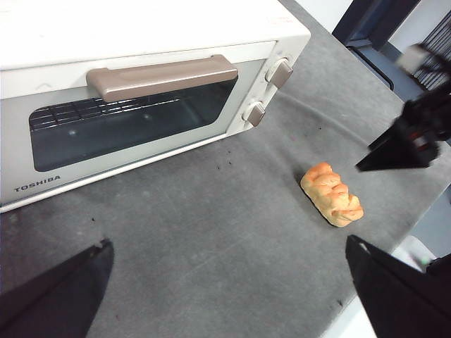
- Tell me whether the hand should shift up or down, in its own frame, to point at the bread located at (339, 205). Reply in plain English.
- In the gripper's own frame, pointing straight at the bread located at (339, 205) requires the gripper to move down.
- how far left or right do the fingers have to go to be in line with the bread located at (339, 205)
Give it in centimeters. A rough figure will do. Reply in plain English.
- Taken left-right from the claw, the bread located at (339, 205) is located 16 cm to the right.
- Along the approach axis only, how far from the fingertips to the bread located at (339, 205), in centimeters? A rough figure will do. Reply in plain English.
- Ignoring sideways offset, the bread located at (339, 205) is ahead of the fingertips along the approach axis by 33 cm.
